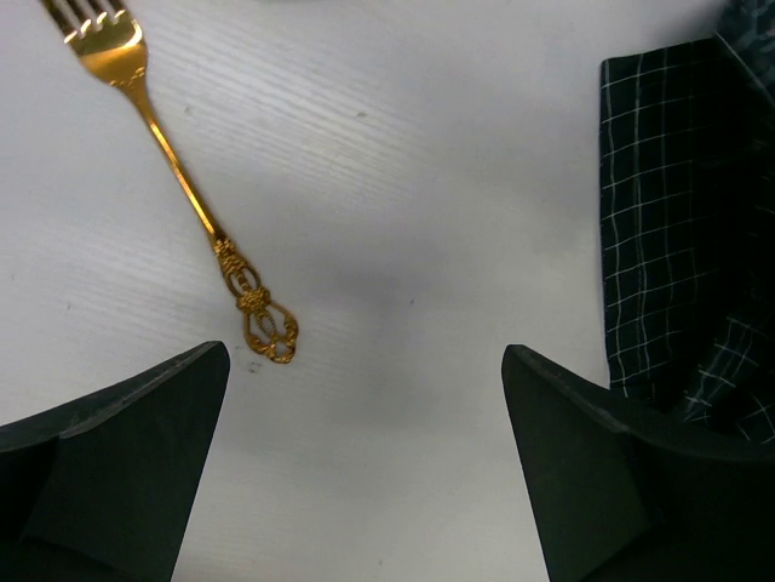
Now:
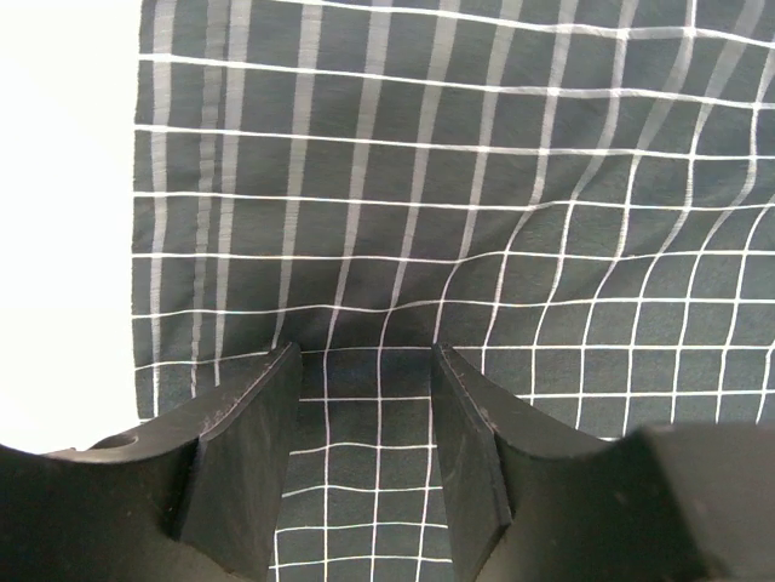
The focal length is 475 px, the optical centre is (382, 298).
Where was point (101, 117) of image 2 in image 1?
out of view
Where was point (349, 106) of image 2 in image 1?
out of view
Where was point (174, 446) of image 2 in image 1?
on the gripper
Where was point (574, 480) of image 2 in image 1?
on the gripper
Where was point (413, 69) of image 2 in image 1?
out of view
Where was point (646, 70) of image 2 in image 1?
out of view
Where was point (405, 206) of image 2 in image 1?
out of view
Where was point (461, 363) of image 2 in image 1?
on the gripper
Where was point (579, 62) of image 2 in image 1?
out of view
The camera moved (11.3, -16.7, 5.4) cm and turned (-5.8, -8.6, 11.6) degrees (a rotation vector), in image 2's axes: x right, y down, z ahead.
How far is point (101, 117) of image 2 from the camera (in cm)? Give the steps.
Same point in image 1: out of view, so can't triangulate
Depth by eye ≈ 12.0 cm
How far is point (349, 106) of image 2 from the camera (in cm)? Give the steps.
Same point in image 1: out of view, so can't triangulate
Depth by eye ≈ 12.3 cm
